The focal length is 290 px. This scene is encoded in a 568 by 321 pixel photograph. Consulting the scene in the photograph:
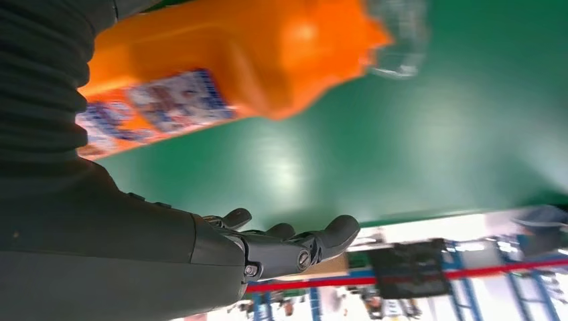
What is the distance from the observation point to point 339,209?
0.653 metres

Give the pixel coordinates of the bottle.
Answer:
[222, 67]

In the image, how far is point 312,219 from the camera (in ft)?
2.317
